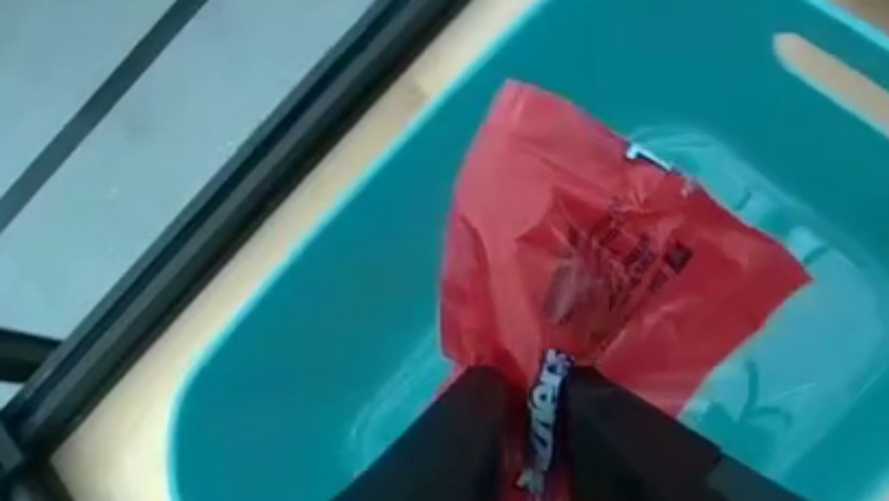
Looking at the gripper, is the crinkly red wrapper at (612, 272) off to its left or its right?
Answer: Right.
With 20 centimetres more along my pointing direction, would I still be short of the smooth teal plastic bin at (319, 350)?
Answer: No.
In the left-right direction, how far is the smooth teal plastic bin at (319, 350) from the fingers?
Answer: Left 6 centimetres.
In the gripper frame, how far must I translate up or down so I'm aligned with the crinkly red wrapper at (612, 272)?
Answer: Up 2 centimetres.
